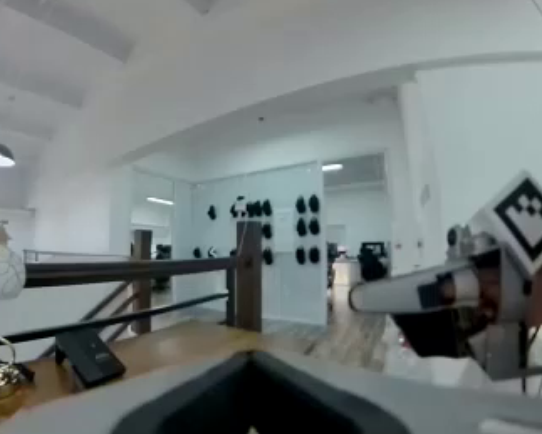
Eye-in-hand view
Q1. For my depth test, please say which of the surface at (457, 108) and the surface at (103, 54) is the farther object.
a. the surface at (103, 54)
b. the surface at (457, 108)
A1. a. the surface at (103, 54)

Q2. Which one's further back, the surface at (403, 190) or the surface at (229, 196)?
a. the surface at (403, 190)
b. the surface at (229, 196)
A2. b. the surface at (229, 196)

Q3. is the camera less than 3 m away from the surface at (435, 124)
a. No
b. Yes
A3. b. Yes

Q4. Figure out whether the surface at (284, 285) or the surface at (287, 4) is nearer the camera.
a. the surface at (284, 285)
b. the surface at (287, 4)
A4. b. the surface at (287, 4)

